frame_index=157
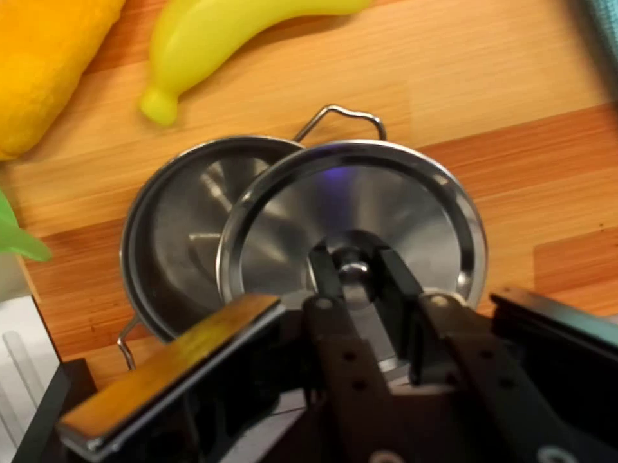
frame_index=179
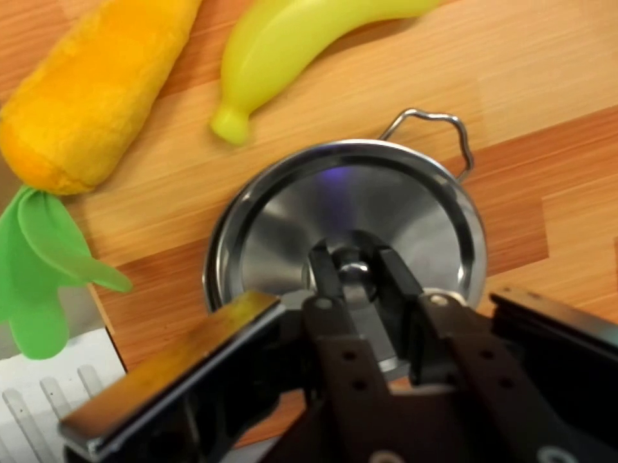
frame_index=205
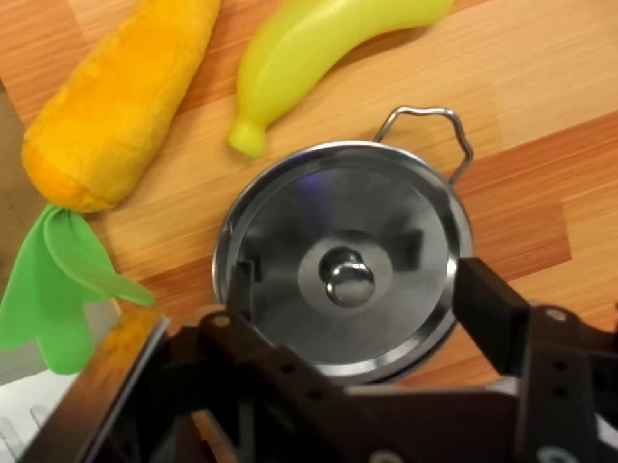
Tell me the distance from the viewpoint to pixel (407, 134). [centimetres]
20.1 cm.
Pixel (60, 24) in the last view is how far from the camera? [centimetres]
17.6 cm.
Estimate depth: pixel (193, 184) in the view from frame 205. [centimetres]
19.7 cm.
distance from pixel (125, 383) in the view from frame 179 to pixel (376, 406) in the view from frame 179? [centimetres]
5.0 cm.
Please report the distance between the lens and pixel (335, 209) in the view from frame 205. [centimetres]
17.2 cm.
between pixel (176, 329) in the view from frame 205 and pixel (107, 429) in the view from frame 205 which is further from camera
Pixel (176, 329) in the view from frame 205.
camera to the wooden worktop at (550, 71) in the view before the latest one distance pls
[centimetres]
19.9 cm.
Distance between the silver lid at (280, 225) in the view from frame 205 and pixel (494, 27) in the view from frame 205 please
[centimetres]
11.6 cm.
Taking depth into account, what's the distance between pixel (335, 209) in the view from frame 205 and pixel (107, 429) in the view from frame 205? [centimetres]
11.0 cm.
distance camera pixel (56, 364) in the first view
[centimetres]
22.9 cm.
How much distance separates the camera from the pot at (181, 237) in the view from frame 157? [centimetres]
20.3 cm.
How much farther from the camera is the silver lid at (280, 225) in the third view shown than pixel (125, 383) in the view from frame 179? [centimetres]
8.0 cm.
